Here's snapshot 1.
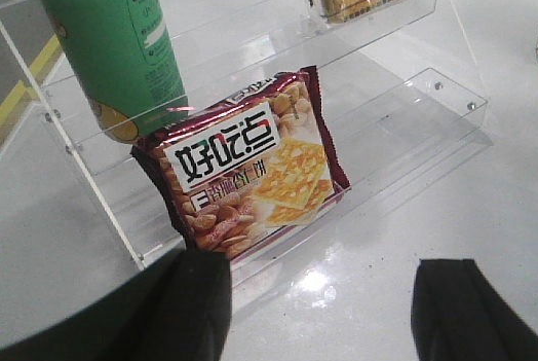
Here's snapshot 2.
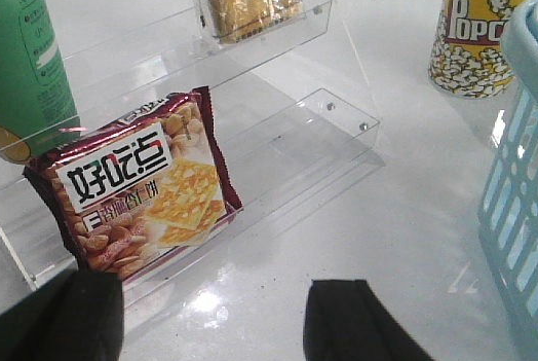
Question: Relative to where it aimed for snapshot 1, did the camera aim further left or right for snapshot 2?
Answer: right

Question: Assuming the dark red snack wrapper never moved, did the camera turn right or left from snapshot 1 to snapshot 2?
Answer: right

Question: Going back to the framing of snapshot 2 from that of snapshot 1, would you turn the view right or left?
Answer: right

